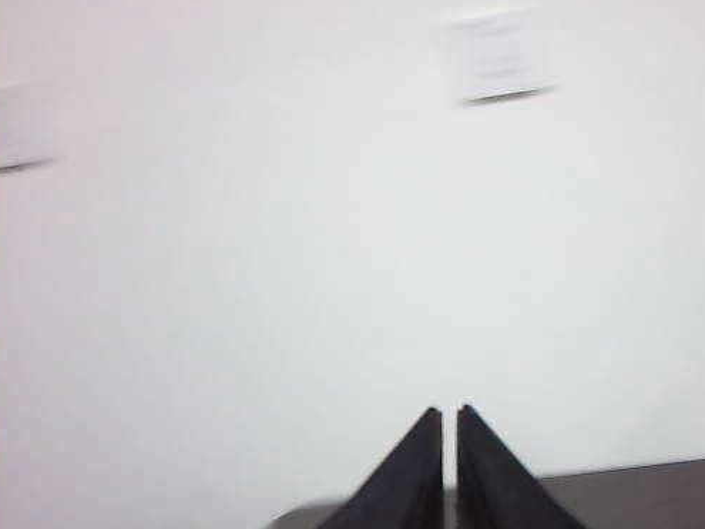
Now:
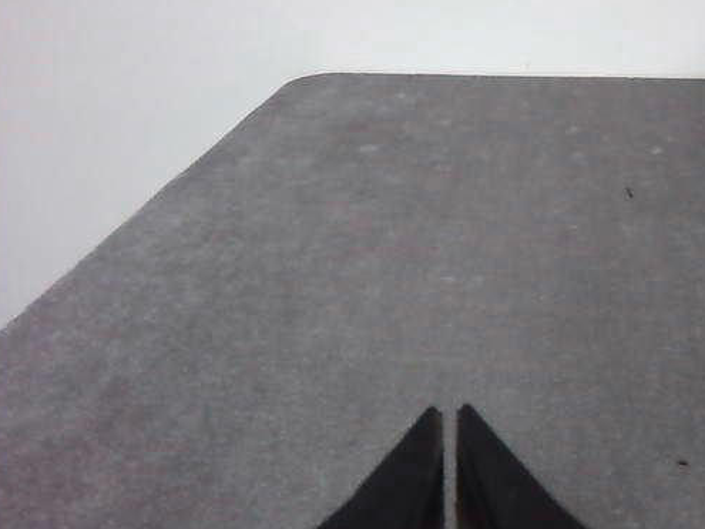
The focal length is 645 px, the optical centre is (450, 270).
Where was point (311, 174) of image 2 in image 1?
out of view
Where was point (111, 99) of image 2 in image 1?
out of view
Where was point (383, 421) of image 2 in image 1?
out of view
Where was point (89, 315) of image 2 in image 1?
out of view
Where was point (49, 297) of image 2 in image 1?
out of view
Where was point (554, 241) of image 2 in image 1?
out of view
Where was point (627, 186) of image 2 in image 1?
out of view
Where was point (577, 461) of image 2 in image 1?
out of view
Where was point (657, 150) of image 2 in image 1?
out of view
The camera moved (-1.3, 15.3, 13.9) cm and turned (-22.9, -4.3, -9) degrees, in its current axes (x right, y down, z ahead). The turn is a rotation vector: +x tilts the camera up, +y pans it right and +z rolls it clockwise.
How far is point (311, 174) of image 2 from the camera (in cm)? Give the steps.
Same point in image 1: out of view, so can't triangulate
Depth ≈ 49.8 cm
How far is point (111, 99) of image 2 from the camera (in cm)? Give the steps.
Same point in image 1: out of view, so can't triangulate
Depth ≈ 73.9 cm
